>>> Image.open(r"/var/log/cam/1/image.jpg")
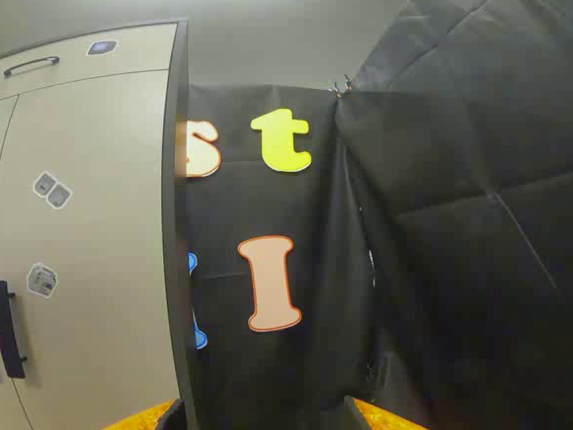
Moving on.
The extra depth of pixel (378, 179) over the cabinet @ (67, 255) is 52 centimetres.
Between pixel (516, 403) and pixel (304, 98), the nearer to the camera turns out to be pixel (516, 403).
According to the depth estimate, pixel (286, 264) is 94 centimetres from the camera.
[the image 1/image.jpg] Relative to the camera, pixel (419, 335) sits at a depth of 69 centimetres.
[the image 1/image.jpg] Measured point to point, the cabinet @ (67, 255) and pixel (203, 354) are 60 centimetres apart.
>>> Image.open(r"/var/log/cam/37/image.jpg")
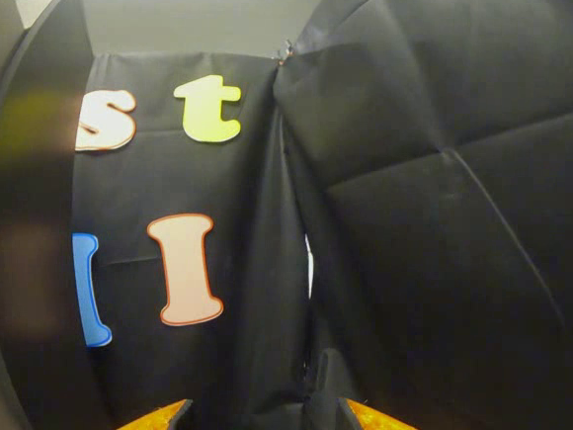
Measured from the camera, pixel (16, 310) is 23 centimetres away.
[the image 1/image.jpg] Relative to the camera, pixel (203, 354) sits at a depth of 78 centimetres.
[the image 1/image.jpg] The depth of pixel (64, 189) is 34 centimetres.
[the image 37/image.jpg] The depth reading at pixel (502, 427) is 24 centimetres.
